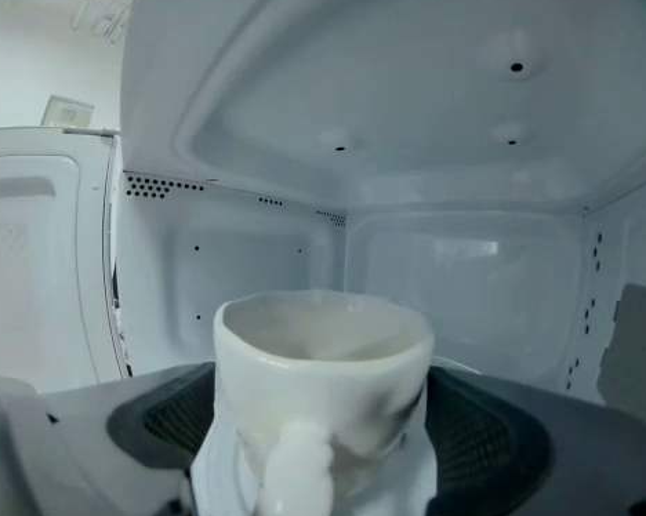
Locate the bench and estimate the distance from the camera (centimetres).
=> can't see any bench
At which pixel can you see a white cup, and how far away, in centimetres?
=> column 323, row 375, 4.8 cm
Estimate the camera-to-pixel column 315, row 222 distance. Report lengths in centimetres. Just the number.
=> 27.2
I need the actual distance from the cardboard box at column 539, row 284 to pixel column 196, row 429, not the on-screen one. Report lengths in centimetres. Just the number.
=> not in view
